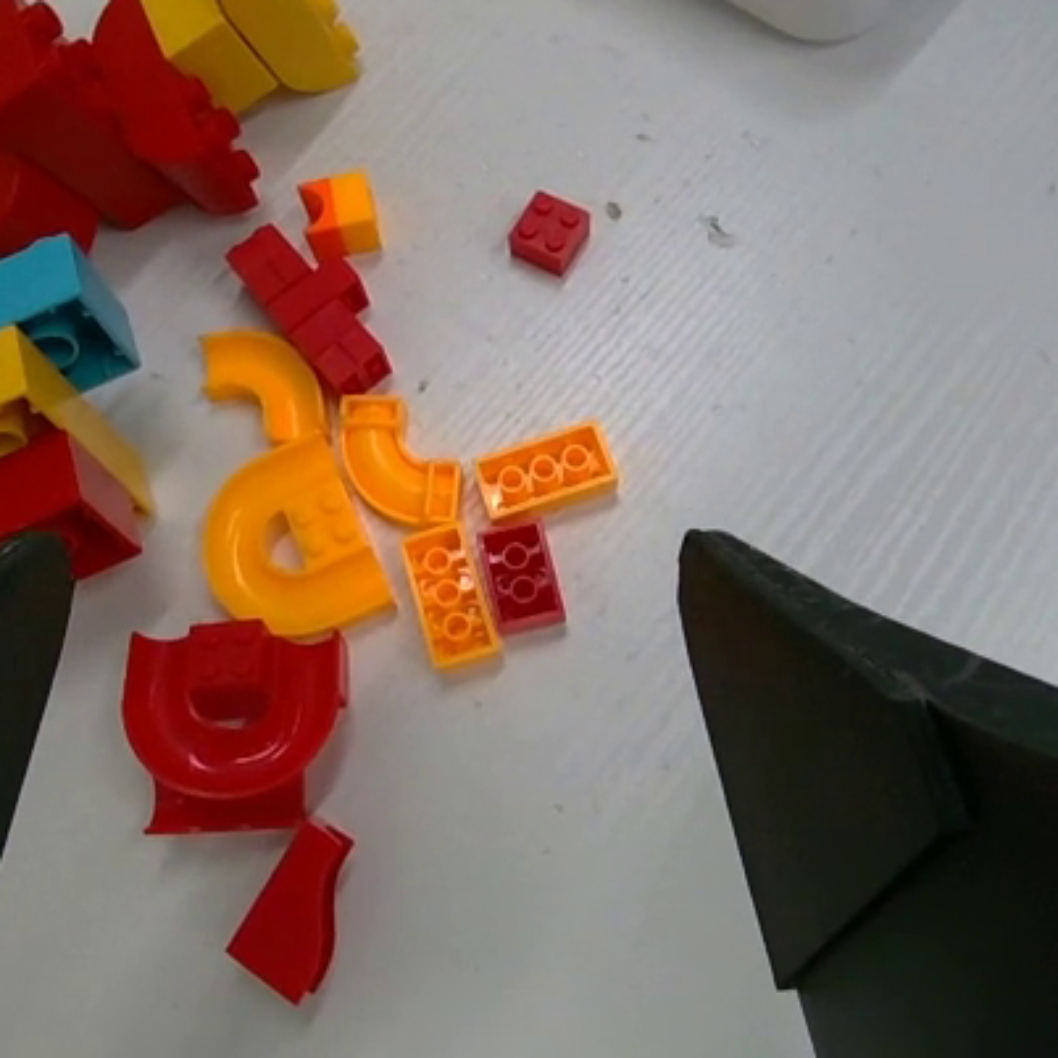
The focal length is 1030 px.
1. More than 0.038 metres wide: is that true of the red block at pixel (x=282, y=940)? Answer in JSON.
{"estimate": false}
